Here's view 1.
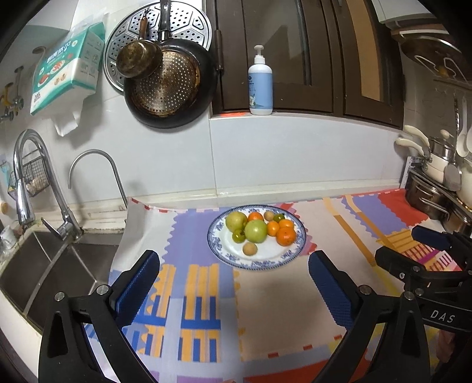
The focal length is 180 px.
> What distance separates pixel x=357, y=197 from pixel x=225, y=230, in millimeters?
437 millimeters
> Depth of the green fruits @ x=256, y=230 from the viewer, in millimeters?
359 millimeters
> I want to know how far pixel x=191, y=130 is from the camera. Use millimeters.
404 millimeters
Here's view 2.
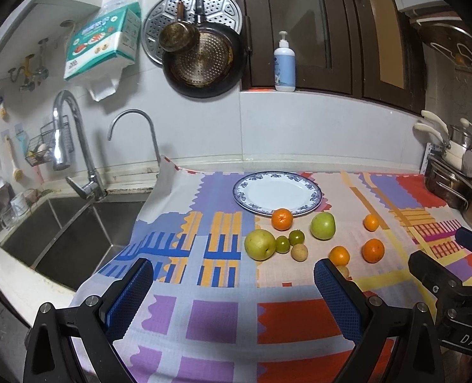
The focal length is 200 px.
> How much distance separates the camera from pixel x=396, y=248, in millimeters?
274 millimeters
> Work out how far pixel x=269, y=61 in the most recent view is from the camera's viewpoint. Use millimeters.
488 millimeters
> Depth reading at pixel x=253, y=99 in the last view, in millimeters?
491 millimeters
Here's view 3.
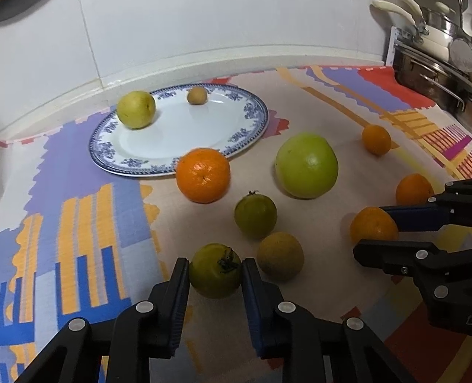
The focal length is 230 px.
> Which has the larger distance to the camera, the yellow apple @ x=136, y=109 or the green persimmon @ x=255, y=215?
The yellow apple
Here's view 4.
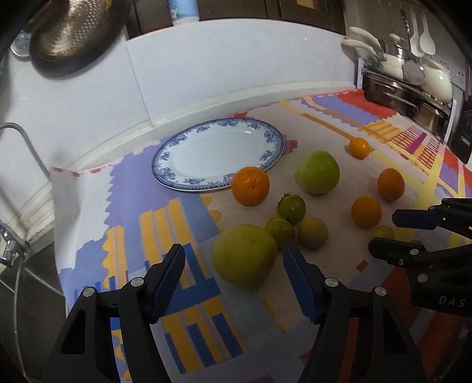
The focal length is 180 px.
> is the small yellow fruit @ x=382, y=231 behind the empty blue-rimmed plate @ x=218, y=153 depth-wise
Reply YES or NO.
NO
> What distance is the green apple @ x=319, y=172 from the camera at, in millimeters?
170 millimeters
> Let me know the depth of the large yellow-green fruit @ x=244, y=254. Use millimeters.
114 millimeters
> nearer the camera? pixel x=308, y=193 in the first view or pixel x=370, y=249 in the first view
Pixel x=370, y=249 in the first view
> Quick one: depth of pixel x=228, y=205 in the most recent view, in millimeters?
205 millimeters
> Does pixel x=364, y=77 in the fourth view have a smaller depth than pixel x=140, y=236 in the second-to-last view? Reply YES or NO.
NO
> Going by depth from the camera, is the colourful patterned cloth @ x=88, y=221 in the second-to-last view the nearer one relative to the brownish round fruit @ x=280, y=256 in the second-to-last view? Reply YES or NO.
NO
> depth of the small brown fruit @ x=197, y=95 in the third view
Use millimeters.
287 millimeters
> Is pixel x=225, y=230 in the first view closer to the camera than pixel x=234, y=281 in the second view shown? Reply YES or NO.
NO
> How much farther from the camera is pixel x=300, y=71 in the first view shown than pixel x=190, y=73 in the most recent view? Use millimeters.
108 millimeters
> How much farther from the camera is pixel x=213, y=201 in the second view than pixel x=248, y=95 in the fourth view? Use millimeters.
87 millimeters
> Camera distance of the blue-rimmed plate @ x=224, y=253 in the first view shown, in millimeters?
347 millimeters
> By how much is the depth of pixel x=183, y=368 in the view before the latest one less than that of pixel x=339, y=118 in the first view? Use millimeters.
334 millimeters
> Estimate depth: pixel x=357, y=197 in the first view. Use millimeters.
491 millimeters
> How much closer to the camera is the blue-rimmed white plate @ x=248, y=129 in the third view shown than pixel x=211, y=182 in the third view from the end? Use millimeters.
318 millimeters
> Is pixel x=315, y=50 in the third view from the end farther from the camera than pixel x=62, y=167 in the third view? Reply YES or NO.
YES
